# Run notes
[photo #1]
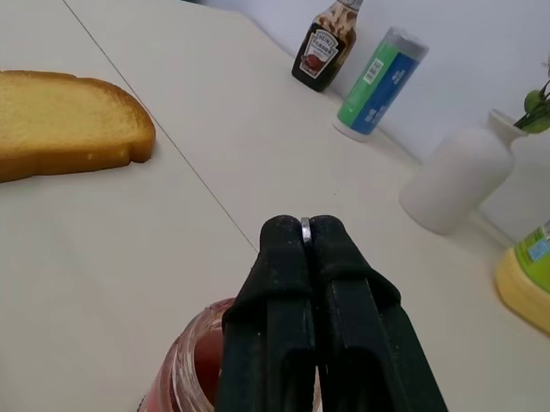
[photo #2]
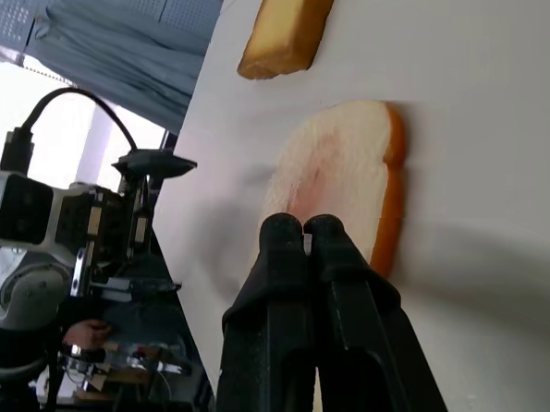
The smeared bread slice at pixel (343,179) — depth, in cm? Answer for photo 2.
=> Around 17.5 centimeters
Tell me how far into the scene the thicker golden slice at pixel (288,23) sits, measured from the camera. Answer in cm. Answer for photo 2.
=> Around 27.1 centimeters
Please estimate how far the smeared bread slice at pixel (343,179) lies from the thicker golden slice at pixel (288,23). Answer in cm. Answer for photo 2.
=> Around 15.9 centimeters
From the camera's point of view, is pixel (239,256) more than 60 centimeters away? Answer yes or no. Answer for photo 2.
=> No
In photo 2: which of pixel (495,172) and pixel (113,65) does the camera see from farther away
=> Pixel (113,65)
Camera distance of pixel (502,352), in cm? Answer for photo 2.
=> Around 10.4 centimeters
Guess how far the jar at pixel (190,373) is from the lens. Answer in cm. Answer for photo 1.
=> Around 11.5 centimeters
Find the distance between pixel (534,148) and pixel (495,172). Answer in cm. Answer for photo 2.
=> Around 1.2 centimeters
